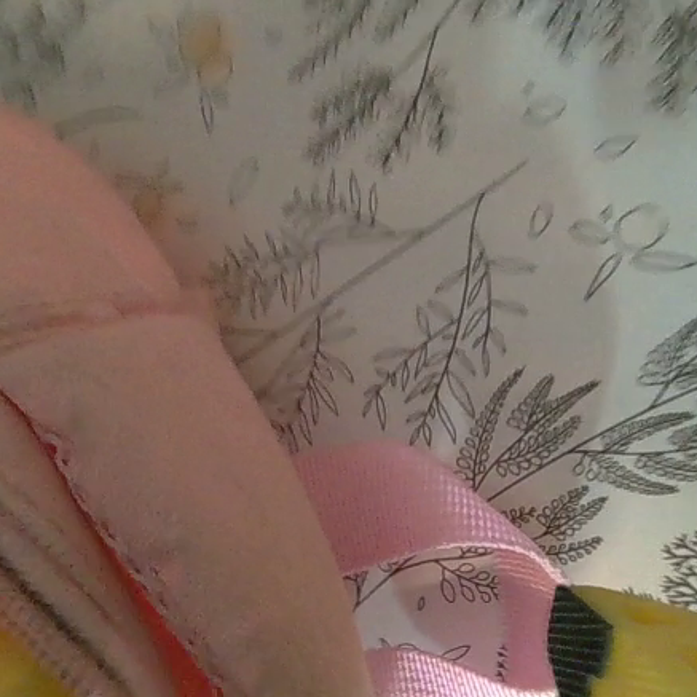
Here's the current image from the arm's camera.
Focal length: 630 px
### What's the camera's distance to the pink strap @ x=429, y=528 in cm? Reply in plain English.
I'd estimate 11.8 centimeters.

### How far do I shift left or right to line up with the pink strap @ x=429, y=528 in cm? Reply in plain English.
Probably 1.8 centimeters to the right.

